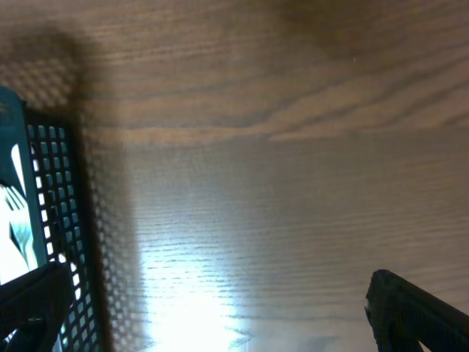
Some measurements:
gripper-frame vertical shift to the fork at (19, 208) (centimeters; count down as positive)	7.8
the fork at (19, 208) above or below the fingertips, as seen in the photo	above
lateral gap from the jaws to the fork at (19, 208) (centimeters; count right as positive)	-18.4
